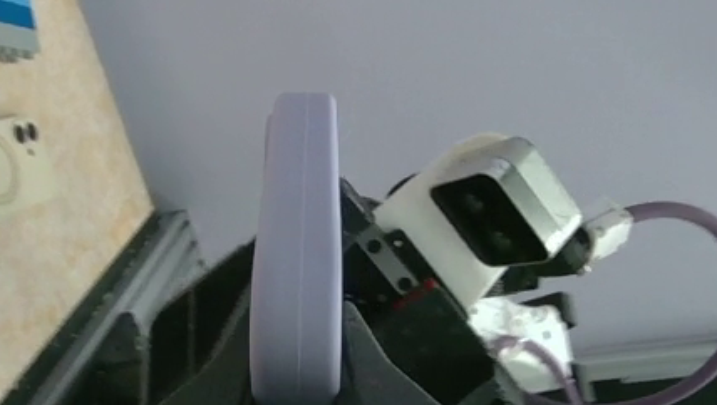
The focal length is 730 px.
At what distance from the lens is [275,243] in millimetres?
107

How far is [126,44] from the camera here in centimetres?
82.0

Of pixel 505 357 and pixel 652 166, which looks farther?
pixel 652 166

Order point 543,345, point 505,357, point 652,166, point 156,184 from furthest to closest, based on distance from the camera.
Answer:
point 156,184, point 652,166, point 543,345, point 505,357

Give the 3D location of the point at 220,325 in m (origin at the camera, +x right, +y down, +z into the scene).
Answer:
(-0.053, 0.047, 0.270)

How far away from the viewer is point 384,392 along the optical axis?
0.316ft

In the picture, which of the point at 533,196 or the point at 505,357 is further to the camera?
the point at 505,357

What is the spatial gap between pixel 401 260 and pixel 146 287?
0.545 m

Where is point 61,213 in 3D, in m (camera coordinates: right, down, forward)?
(-0.275, 0.010, 0.648)

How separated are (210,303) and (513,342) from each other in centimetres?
29.2

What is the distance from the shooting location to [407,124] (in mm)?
834

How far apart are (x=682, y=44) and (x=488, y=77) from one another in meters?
0.196

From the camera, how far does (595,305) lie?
92.8 cm

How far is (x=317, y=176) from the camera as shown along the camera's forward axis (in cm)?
11.7

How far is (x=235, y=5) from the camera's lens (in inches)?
31.24

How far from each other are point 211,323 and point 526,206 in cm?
12.4

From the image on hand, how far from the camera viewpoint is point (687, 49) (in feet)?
2.536

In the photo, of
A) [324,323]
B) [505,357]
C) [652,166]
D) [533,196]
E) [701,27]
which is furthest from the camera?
[652,166]

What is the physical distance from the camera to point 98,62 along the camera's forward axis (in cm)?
76.5

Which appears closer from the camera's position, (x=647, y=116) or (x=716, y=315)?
(x=647, y=116)

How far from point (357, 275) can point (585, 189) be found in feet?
2.012

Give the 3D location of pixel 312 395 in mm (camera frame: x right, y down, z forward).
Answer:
(-6, 26, 96)

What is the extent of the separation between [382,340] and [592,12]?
0.588 metres
